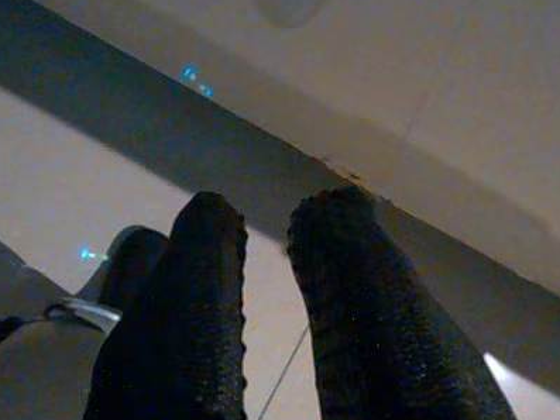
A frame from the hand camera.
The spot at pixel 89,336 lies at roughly 24.4 cm from the camera.
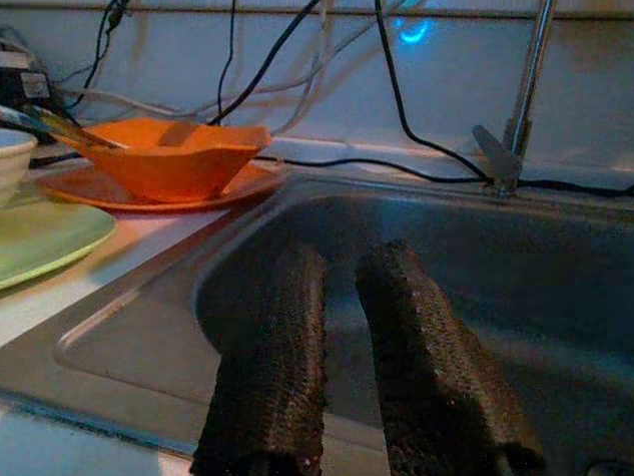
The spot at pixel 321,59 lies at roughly 50.7 cm from the camera.
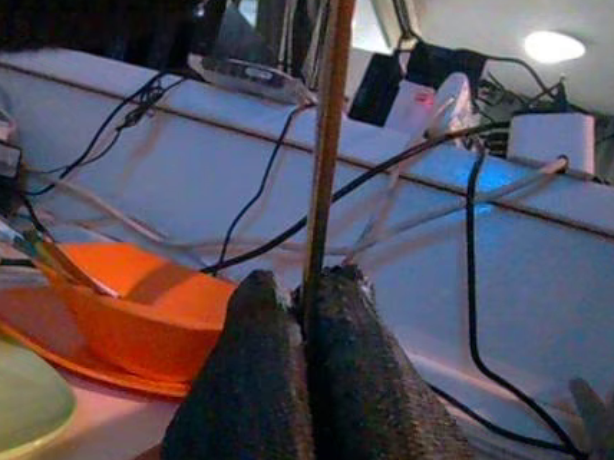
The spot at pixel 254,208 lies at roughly 59.5 cm from the camera.
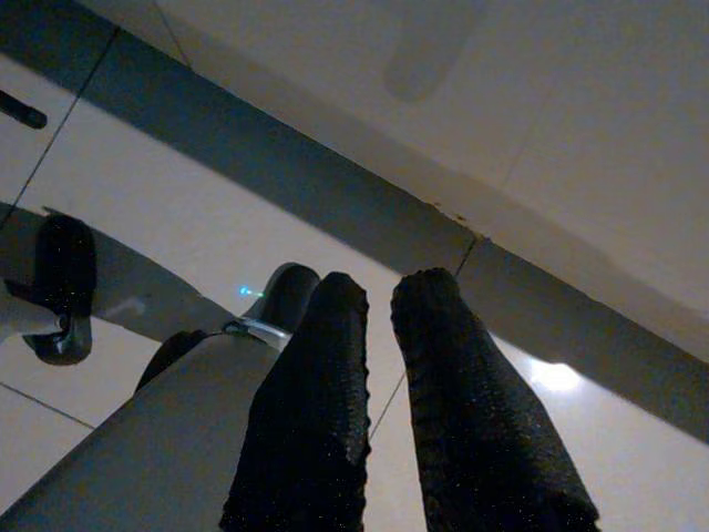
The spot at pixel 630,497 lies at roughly 63.5 cm from the camera.
